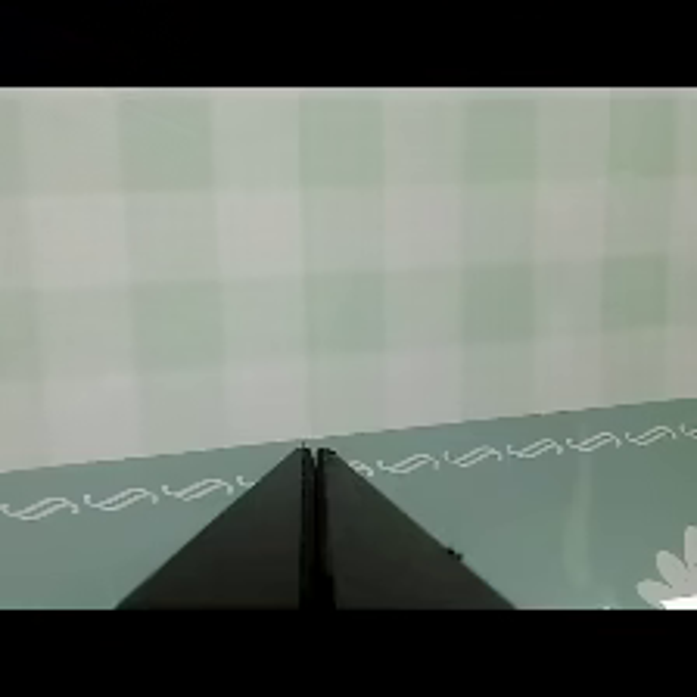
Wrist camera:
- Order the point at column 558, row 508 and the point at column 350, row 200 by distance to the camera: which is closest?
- The point at column 350, row 200 is in front.
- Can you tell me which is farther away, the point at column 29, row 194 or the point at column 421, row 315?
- The point at column 421, row 315.
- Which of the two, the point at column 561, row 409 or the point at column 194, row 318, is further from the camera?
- The point at column 561, row 409.
